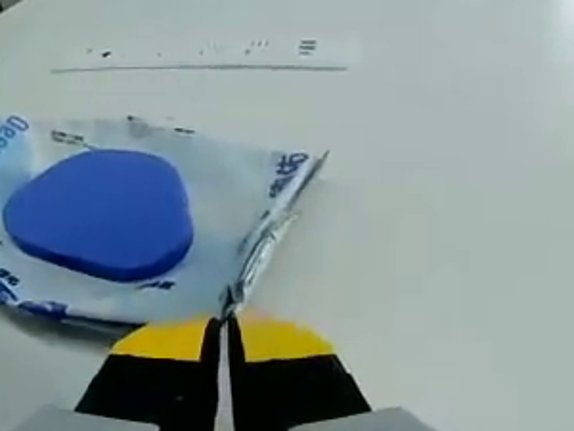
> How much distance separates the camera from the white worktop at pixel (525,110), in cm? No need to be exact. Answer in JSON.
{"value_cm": 24}
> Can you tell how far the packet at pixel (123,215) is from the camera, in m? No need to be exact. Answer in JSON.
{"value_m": 0.18}
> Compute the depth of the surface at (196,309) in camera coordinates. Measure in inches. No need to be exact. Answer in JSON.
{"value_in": 6}
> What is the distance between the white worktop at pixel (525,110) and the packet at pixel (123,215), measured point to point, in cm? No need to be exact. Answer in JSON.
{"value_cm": 26}
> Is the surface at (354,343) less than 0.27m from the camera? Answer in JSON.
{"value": true}
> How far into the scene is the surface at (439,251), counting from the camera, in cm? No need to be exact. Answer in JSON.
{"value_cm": 17}
